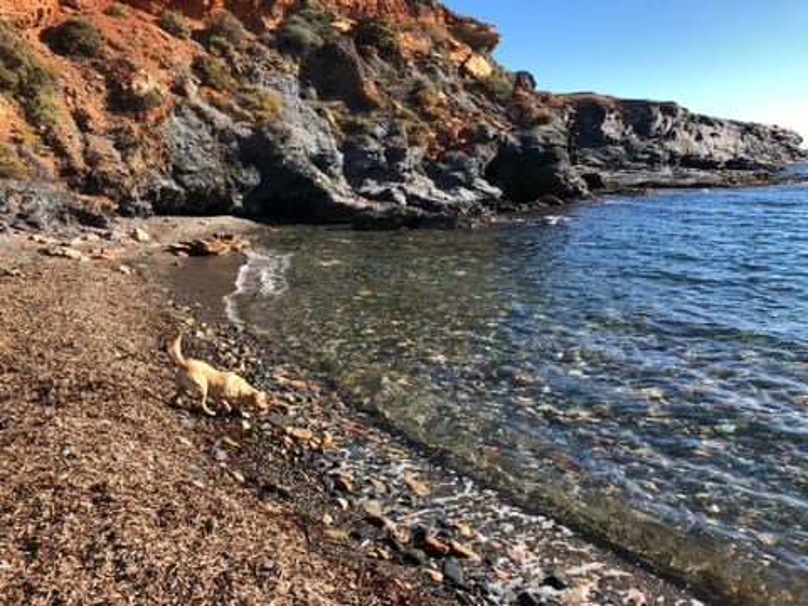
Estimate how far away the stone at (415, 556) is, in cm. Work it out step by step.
Edges: (403, 554), (428, 560)
Actual size: about 25.5 cm
Size in pixels = sqrt((428 - 403)^2 + (560 - 554)^2) = 26 px
Focal length: about 560 px
Distance from the camera = focal length * actual size / size in pixels = 560 * 25.5 / 26 = 549.2 cm
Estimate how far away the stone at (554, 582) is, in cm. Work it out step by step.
Edges: (543, 578), (568, 586)
Actual size: about 24.9 cm
Size in pixels = sqrt((568 - 543)^2 + (586 - 578)^2) = 26 px
Distance from the camera = focal length * actual size / size in pixels = 560 * 24.9 / 26 = 536.3 cm
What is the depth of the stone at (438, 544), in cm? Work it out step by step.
Edges: (423, 539), (449, 554)
Actual size: about 30.8 cm
Size in pixels = sqrt((449 - 423)^2 + (554 - 539)^2) = 30 px
Distance from the camera = focal length * actual size / size in pixels = 560 * 30.8 / 30 = 574.9 cm
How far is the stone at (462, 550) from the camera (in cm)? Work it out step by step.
Edges: (448, 542), (480, 560)
Actual size: about 37.4 cm
Size in pixels = sqrt((480 - 448)^2 + (560 - 542)^2) = 37 px
Distance from the camera = focal length * actual size / size in pixels = 560 * 37.4 / 37 = 566.1 cm
